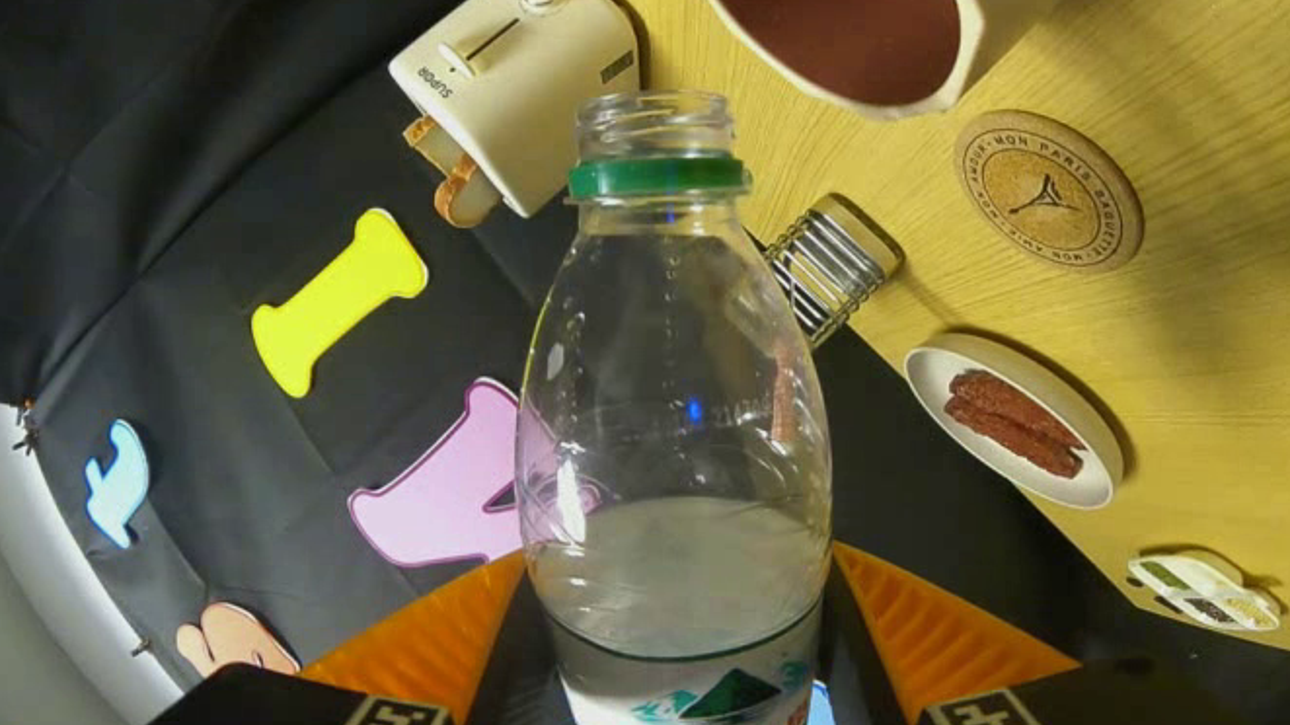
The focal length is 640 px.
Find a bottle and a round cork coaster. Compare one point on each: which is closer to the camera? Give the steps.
Bottle: at (673, 457), depth ≈ 9.7 cm
Round cork coaster: at (1045, 184), depth ≈ 25.7 cm
Comparison: 9.7 < 25.7
Answer: bottle
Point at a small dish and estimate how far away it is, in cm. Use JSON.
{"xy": [959, 353], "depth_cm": 41.2}
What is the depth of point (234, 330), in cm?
74.0
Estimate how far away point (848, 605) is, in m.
0.109
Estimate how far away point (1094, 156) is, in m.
0.219
